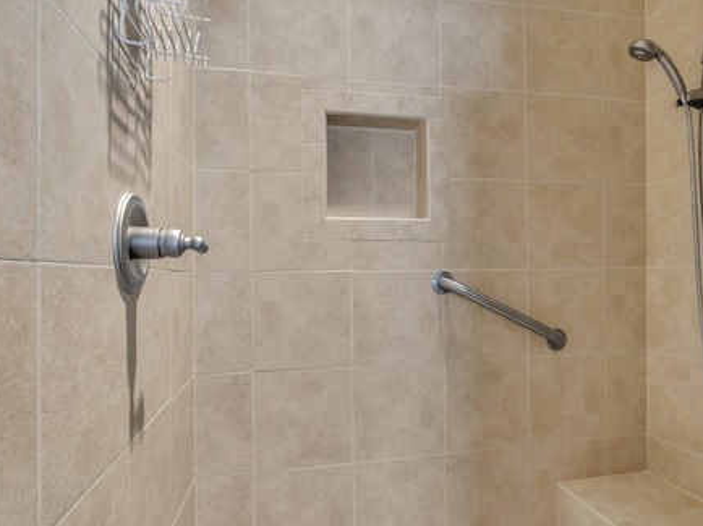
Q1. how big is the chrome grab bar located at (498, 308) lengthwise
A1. roughly 0.40 metres

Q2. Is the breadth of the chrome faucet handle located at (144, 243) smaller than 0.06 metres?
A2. nope

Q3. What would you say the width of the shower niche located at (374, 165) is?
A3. roughly 0.44 metres

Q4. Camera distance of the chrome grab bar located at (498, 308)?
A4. roughly 1.35 metres

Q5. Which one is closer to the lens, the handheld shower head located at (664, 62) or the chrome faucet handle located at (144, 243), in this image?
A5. the chrome faucet handle

